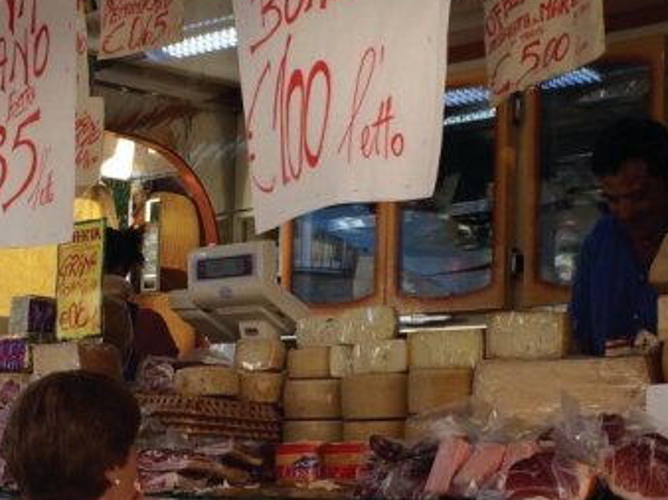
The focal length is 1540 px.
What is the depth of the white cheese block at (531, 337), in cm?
312.3
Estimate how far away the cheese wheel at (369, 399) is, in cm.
341.0
